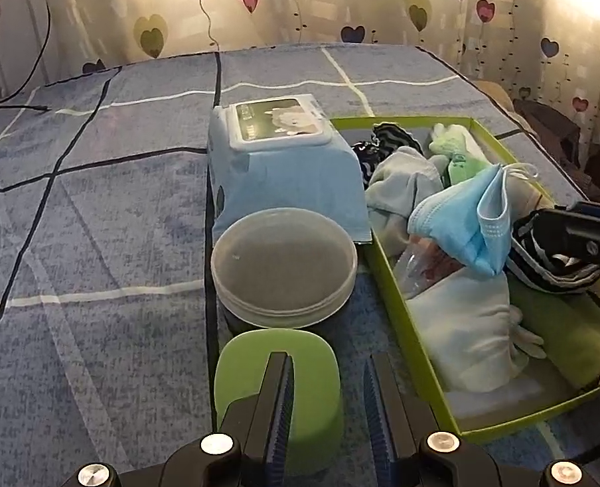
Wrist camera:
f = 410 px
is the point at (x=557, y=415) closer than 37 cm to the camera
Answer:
yes
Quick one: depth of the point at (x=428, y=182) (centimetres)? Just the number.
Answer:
25.7
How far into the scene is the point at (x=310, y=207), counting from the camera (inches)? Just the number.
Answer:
9.5
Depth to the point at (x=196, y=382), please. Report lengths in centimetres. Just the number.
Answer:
20.7
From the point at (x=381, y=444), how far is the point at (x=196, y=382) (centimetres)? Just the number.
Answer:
14.9
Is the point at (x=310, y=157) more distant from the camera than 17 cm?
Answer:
yes
